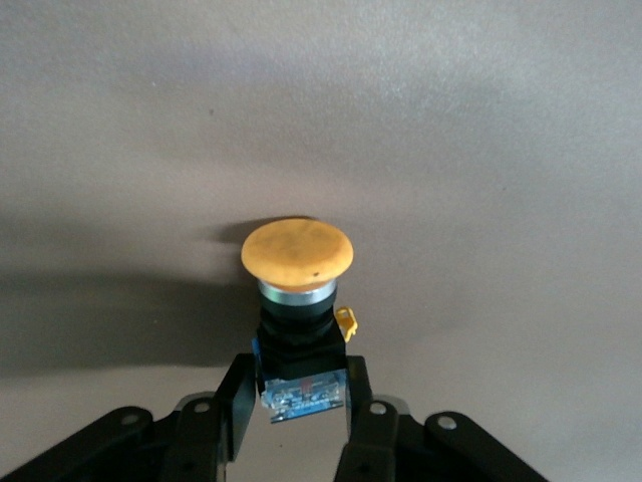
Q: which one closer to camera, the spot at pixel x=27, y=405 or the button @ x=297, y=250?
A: The button @ x=297, y=250 is nearer.
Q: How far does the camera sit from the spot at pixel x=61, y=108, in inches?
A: Maybe 4.4 inches.
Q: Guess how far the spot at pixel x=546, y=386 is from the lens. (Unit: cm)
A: Roughly 24.8 centimetres.
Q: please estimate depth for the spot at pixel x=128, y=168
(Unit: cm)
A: It's 12.4 centimetres away.
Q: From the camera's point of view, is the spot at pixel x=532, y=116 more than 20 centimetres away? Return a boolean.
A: false
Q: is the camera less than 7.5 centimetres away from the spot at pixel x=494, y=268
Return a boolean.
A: false
